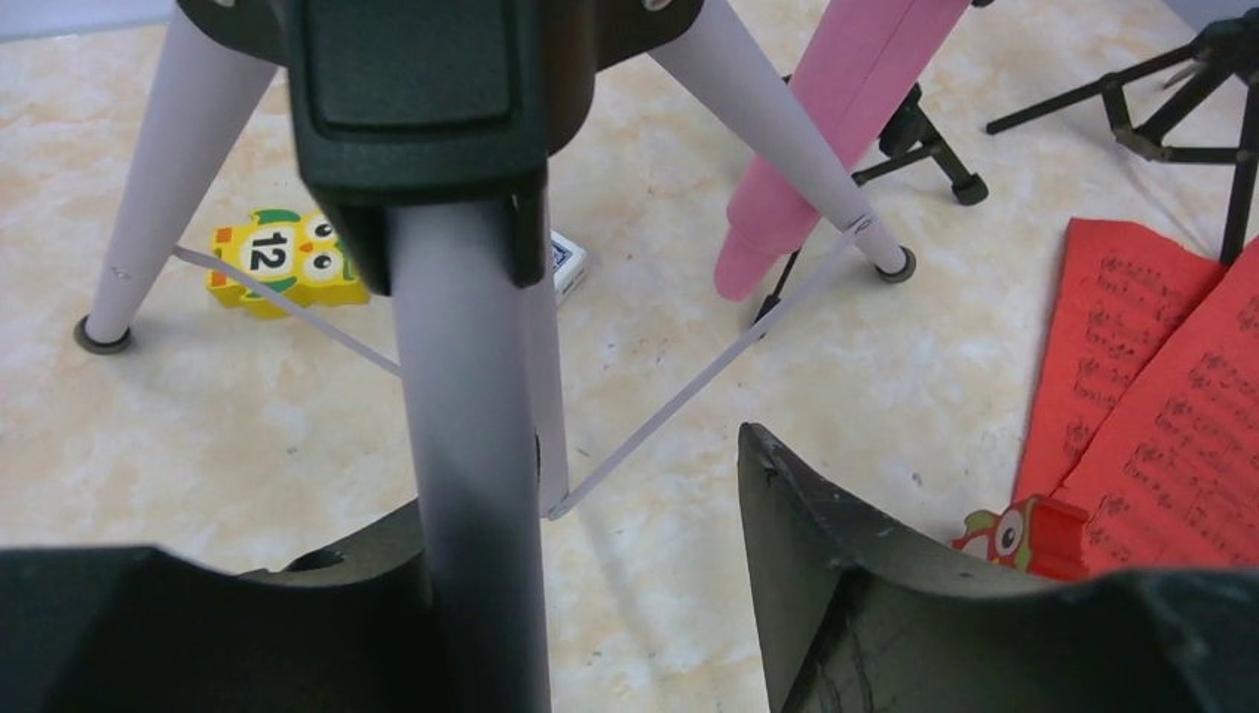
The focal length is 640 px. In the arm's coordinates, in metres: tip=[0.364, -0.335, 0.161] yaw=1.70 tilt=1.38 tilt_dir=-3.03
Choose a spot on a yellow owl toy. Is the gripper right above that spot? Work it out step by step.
Yellow owl toy: pixel (281, 248)
Going straight down, the gripper lands at: (612, 564)
Error right in the image ≈ -0.166 m
Error up in the image ≈ 0.138 m
Image right, in the arm's axes = (cos(yaw), sin(yaw)) = (cos(1.70), sin(1.70)) = (-0.129, 0.992)
Image up, in the arm's axes = (-sin(yaw), cos(yaw)) = (-0.992, -0.129)
Move = error right · image right + error up · image up = -0.166 · (-0.129, 0.992) + 0.138 · (-0.992, -0.129) = (-0.115, -0.182) m
Goal = tip + move = (0.364, -0.335) + (-0.115, -0.182) = (0.249, -0.517) m
Distance to move = √((-0.115)² + (-0.182)²) = 0.215 m
Lined up (within 0.02 m)? 0.215 ≥ 0.02, so no
